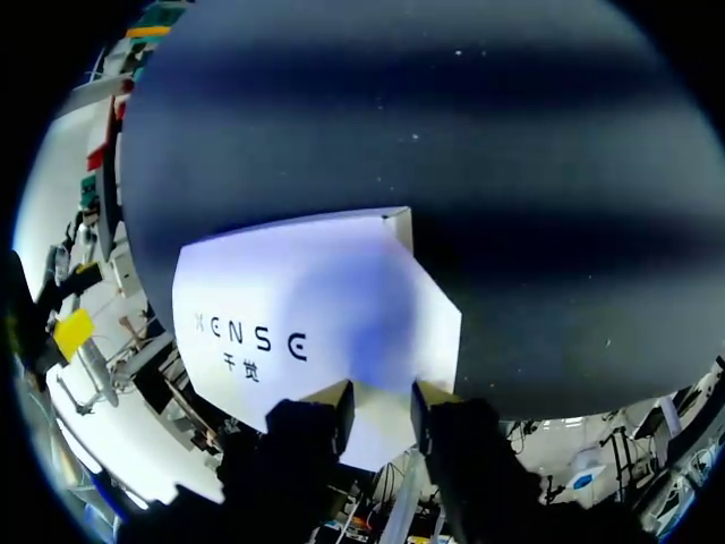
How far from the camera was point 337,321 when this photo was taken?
11.2 cm

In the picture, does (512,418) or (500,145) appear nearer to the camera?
(500,145)

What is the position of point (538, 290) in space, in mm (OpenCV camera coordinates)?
(99, 0, 123)

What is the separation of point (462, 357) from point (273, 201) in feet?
0.60

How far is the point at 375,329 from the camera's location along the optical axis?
107 mm

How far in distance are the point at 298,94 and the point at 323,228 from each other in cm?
10.8

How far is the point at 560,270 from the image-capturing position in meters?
0.11

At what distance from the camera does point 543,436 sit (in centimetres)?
116.3

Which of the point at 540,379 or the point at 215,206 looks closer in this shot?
the point at 540,379

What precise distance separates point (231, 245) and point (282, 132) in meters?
0.09

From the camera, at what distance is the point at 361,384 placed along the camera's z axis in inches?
4.49

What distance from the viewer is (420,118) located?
104 mm

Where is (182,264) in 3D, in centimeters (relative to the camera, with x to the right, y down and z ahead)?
(-17.9, -2.3, 16.2)

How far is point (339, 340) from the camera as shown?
11.3cm

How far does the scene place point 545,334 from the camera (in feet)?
0.43

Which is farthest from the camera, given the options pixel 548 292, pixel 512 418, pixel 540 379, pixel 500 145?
pixel 512 418

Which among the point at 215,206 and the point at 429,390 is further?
the point at 215,206

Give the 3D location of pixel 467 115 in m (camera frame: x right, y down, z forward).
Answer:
(0.047, -0.094, 0.095)

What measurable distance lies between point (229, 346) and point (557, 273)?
22.4 centimetres

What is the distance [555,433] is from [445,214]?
75.77 inches

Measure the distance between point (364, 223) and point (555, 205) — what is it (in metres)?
0.11

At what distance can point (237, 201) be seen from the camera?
0.17 metres

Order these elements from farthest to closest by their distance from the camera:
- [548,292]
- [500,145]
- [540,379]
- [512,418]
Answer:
1. [512,418]
2. [540,379]
3. [548,292]
4. [500,145]
